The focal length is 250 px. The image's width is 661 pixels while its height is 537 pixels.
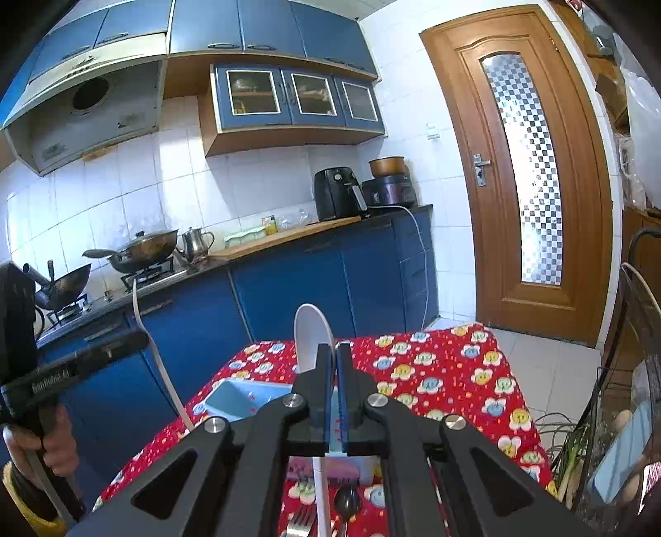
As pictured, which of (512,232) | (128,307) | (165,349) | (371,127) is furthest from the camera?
(371,127)

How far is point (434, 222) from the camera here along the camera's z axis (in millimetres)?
1462

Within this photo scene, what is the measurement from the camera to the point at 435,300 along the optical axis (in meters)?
1.62

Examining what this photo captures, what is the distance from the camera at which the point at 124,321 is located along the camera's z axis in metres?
0.57

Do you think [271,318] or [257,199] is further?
[257,199]

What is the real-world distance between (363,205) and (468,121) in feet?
2.60

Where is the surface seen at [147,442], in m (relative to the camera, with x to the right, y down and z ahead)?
(-0.664, 0.561, 0.603)

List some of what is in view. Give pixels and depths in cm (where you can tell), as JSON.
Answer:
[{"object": "light blue plastic box", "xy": [237, 399], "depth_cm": 29.4}, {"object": "white plastic spoon", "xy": [309, 342]}, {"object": "wooden door", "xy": [524, 165], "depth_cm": 89.2}, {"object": "red flowered tablecloth", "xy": [433, 371], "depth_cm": 37.7}, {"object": "wire rack", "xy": [620, 433]}]

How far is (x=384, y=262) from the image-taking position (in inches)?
49.09

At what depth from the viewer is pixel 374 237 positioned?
3.863 feet

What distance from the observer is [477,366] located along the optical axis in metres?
0.35

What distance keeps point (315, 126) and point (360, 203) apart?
0.49m

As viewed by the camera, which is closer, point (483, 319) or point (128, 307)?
point (128, 307)

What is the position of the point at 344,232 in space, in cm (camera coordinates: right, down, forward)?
(5.7, -23.1, 106.1)

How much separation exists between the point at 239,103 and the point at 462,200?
50.36 inches

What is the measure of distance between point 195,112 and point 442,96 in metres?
1.39

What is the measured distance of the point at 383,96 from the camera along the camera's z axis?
1322mm

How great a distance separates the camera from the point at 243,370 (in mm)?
503
